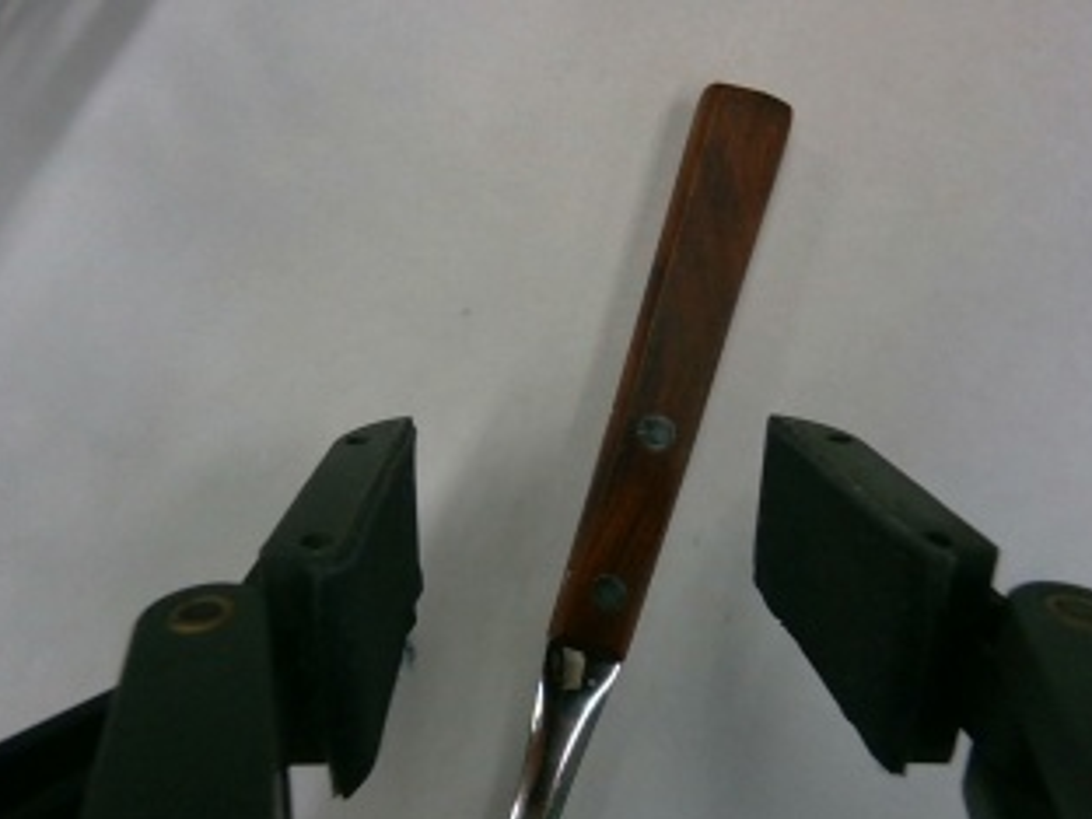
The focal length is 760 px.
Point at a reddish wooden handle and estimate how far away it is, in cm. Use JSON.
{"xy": [743, 120], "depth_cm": 12.7}
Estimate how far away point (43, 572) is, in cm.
12.6
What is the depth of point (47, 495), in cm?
12.7
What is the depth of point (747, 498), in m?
0.13
